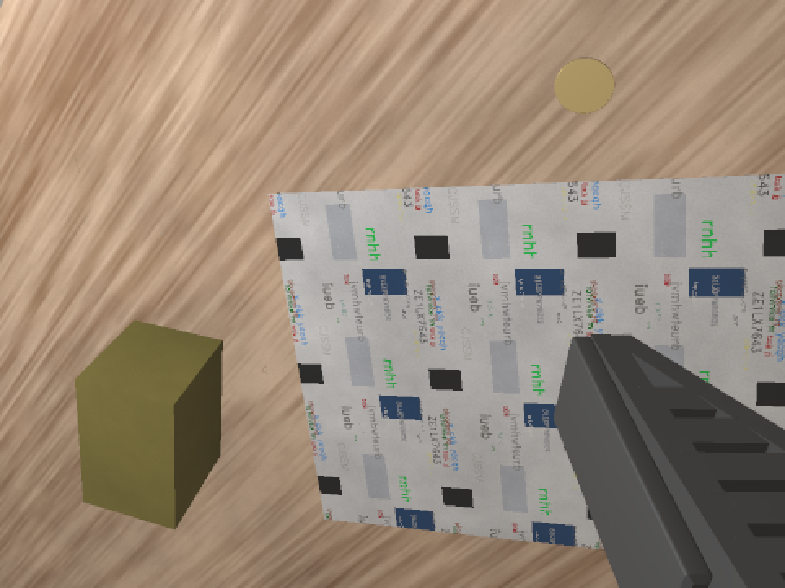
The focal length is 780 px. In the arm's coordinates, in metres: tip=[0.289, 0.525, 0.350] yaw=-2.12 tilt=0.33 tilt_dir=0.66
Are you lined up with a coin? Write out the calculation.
Coin: pixel (583, 85)
Spot straight below the gripper: (475, 11)
Offset right in the image ≈ 0.049 m
Offset up in the image ≈ -0.028 m
Image right, in the arm's axes = (cos(yaw), sin(yaw)) = (cos(-2.12), sin(-2.12)) = (-0.522, -0.853)
Image up, in the arm's axes = (-sin(yaw), cos(yaw)) = (0.853, -0.522)
Move = offset right · image right + offset up · image up = 0.049 · (-0.522, -0.853) + (-0.028) · (0.853, -0.522) = (-0.049, -0.027) m
New position = tip + move = (0.289, 0.525) + (-0.049, -0.027) = (0.240, 0.498) m
Distance to move = √((-0.049)² + (-0.027)²) = 0.056 m
Lined up (within 0.02 m)? 0.056 ≥ 0.02, so no
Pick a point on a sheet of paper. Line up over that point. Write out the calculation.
Sheet of paper: pixel (494, 316)
Spot straight below the gripper: (475, 11)
Offset right in the image ≈ 0.024 m
Offset up in the image ≈ -0.148 m
Image right, in the arm's axes = (cos(yaw), sin(yaw)) = (cos(-2.12), sin(-2.12)) = (-0.522, -0.853)
Image up, in the arm's axes = (-sin(yaw), cos(yaw)) = (0.853, -0.522)
Move = offset right · image right + offset up · image up = 0.024 · (-0.522, -0.853) + (-0.148) · (0.853, -0.522) = (-0.139, 0.057) m
New position = tip + move = (0.289, 0.525) + (-0.139, 0.057) = (0.150, 0.582) m
Distance to move = √((-0.139)² + 0.057²) = 0.150 m
Lined up before the move (within 0.02 m)? 0.150 ≥ 0.02, so no
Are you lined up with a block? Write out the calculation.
Block: pixel (150, 422)
Spot straight below the gripper: (475, 11)
Offset right in the image ≈ -0.138 m
Offset up in the image ≈ -0.207 m
Image right, in the arm's axes = (cos(yaw), sin(yaw)) = (cos(-2.12), sin(-2.12)) = (-0.522, -0.853)
Image up, in the arm's axes = (-sin(yaw), cos(yaw)) = (0.853, -0.522)
Move = offset right · image right + offset up · image up = -0.138 · (-0.522, -0.853) + (-0.207) · (0.853, -0.522) = (-0.105, 0.226) m
New position = tip + move = (0.289, 0.525) + (-0.105, 0.226) = (0.184, 0.751) m
Distance to move = √((-0.105)² + 0.226²) = 0.249 m
Lined up (within 0.02 m)? 0.249 ≥ 0.02, so no
